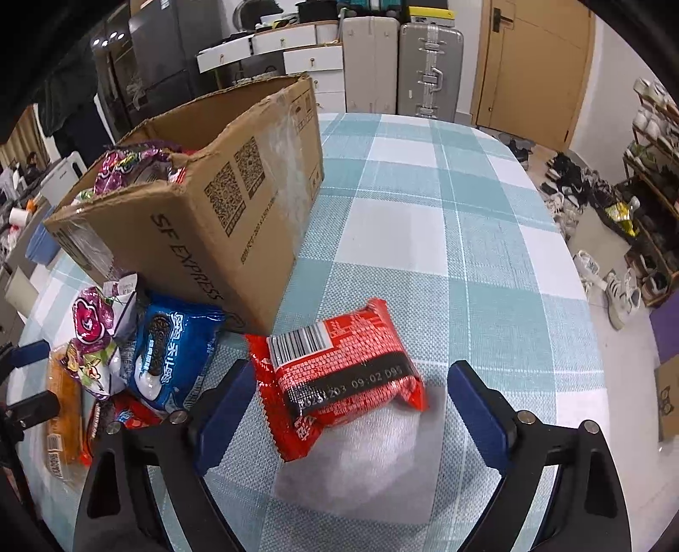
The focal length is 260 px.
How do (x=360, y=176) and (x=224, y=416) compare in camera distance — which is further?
(x=360, y=176)

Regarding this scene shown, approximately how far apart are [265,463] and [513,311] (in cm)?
16.8

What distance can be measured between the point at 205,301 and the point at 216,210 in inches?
2.11

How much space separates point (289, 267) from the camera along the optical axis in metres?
0.159

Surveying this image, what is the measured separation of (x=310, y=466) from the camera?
103mm

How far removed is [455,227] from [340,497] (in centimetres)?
19.6

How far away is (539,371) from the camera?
0.398 ft

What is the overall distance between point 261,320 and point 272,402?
1.67 inches

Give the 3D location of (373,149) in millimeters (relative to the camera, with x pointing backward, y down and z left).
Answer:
(-271, -169, -25)

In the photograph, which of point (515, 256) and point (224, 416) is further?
point (515, 256)

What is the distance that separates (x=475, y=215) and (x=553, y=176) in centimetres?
149.3

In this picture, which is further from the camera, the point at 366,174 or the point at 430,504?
the point at 366,174

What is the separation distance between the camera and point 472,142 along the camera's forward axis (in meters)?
0.299

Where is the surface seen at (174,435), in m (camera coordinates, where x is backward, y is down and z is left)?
(-0.056, 0.042, 0.053)

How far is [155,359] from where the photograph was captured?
0.102m

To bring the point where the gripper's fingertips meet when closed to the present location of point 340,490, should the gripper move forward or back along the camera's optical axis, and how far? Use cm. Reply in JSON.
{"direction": "back", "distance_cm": 3.3}

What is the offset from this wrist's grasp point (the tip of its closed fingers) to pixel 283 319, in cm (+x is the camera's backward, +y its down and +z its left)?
(-2.0, -2.2, 4.1)

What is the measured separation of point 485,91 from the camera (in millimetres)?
1276

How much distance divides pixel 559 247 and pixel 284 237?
0.230 m

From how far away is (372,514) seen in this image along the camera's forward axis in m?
0.088

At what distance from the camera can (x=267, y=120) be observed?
0.321 ft

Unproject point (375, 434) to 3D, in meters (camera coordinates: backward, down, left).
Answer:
(-0.112, 0.067, -0.011)

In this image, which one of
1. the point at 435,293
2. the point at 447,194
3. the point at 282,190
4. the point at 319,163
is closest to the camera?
the point at 282,190

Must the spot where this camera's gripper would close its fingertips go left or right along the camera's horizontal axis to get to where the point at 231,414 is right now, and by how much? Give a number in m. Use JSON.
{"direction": "left", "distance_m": 0.046}

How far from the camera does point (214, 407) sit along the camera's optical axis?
0.072m

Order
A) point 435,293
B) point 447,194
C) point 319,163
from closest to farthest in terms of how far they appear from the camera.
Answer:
point 435,293
point 319,163
point 447,194

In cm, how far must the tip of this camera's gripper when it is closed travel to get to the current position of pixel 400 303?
4.8
